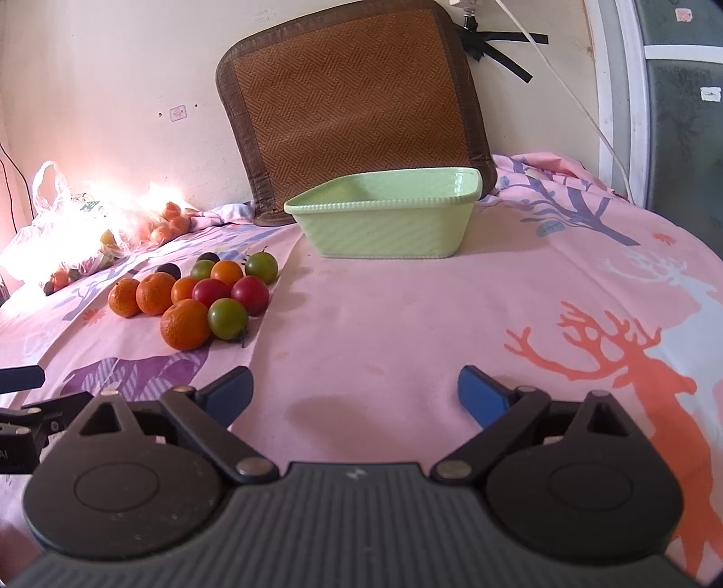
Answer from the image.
the depth at point 439,232? Tell me briefly.
Looks like 25 centimetres.

Depth-wise, point 207,177 or point 459,169: which comes first? Answer in a sentence.
That would be point 459,169.

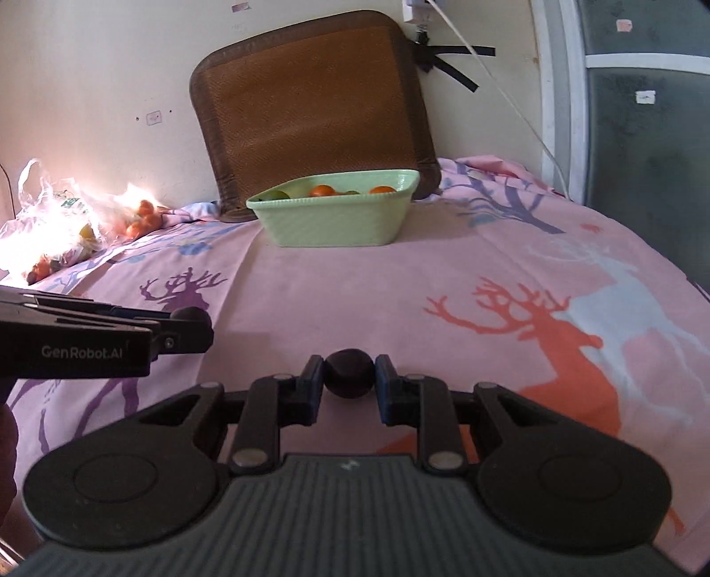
the depth at point 471,380? Tell me briefly.
Looks like 16 centimetres.

Depth-wise, point 474,231 or point 116,164: which comes first? Answer in a sentence.
That would be point 474,231.

